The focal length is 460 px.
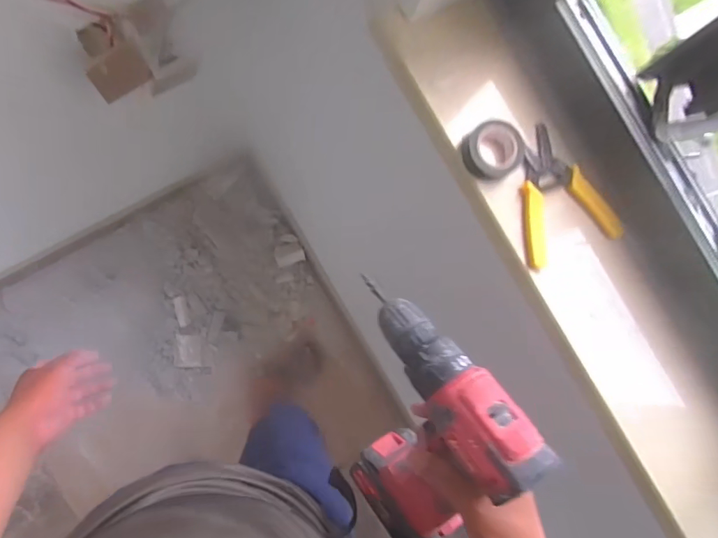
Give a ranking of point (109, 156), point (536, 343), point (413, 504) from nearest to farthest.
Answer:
1. point (413, 504)
2. point (536, 343)
3. point (109, 156)

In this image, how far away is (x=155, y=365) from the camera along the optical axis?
121.9 cm

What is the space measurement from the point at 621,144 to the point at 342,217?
87.6 cm

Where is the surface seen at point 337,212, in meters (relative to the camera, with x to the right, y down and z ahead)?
(-0.070, -0.152, 1.340)

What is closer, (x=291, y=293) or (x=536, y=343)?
(x=536, y=343)

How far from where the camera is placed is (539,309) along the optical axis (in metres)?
0.527

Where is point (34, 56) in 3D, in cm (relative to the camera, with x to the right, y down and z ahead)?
(-68.2, -44.0, 95.2)

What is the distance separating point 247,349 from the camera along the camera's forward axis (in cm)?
129.2

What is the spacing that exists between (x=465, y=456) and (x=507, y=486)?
1.26 inches

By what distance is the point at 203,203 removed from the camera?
1315mm

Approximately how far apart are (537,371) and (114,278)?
3.597 ft

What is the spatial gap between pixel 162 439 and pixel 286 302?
0.520 m

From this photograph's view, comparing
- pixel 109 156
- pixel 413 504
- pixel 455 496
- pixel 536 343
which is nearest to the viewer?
pixel 455 496

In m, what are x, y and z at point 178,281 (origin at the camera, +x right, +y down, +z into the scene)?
(-0.518, 0.038, 1.270)

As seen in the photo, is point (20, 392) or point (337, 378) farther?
point (337, 378)

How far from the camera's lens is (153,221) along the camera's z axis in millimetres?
1269

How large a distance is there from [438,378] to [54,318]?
121.1 centimetres

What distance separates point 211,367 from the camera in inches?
49.39

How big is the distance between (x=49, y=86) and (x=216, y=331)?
70.5 centimetres

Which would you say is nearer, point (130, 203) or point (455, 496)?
point (455, 496)

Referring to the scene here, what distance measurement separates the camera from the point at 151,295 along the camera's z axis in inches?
48.81

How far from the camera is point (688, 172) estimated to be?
54.7 centimetres

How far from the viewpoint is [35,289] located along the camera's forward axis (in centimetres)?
116.8
